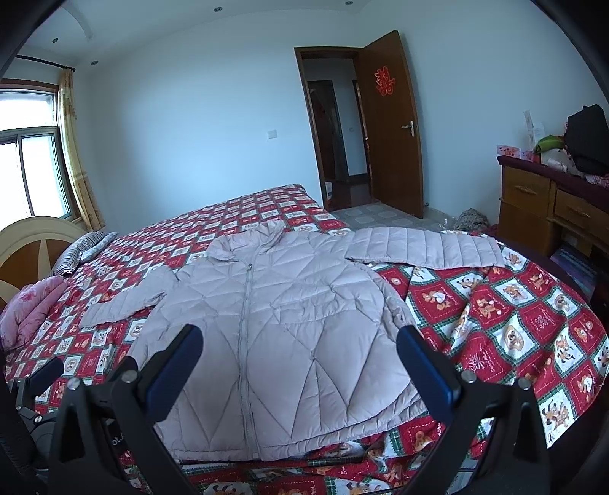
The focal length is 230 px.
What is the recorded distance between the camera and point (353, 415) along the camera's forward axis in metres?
0.156

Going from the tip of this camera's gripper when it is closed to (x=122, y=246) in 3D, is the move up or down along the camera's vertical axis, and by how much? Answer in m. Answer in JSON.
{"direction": "up", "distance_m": 0.097}

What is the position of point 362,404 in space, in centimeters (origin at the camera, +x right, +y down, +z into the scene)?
(5.7, 12.4, 16.1)

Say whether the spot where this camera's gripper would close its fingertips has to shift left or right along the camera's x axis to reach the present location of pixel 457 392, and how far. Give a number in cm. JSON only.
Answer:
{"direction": "right", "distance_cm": 5.3}

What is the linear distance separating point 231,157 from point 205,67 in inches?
42.19

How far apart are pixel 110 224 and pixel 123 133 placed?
39.62 inches

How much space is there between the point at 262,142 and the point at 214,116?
1.825 feet

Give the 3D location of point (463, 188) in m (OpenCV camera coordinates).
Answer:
(1.359, -0.553, 1.447)

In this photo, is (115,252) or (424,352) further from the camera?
(115,252)

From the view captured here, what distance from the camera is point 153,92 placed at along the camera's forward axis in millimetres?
1565

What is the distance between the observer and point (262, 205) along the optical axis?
3.532 feet

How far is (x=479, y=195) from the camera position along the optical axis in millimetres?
1291

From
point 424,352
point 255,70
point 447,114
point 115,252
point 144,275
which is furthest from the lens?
point 255,70

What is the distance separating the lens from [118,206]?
191.4 centimetres

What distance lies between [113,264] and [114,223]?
1.686 meters

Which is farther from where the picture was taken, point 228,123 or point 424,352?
point 228,123

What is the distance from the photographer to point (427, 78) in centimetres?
129.7

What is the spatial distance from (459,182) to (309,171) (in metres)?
1.478

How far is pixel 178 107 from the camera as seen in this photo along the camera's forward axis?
1.722 m

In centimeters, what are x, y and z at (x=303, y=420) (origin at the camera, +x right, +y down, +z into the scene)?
(0.7, 14.1, 16.4)

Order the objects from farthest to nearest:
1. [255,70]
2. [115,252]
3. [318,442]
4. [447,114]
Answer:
[255,70] > [447,114] > [115,252] > [318,442]

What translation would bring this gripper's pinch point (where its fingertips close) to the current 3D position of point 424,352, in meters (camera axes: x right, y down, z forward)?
(0.050, 0.001, -0.054)

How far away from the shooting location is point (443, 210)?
1766mm

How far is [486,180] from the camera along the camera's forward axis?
3.872 feet

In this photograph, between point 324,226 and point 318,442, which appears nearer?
point 318,442

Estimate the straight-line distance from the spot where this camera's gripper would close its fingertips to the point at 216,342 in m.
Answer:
0.195

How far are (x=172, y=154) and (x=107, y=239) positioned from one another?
3.555 feet
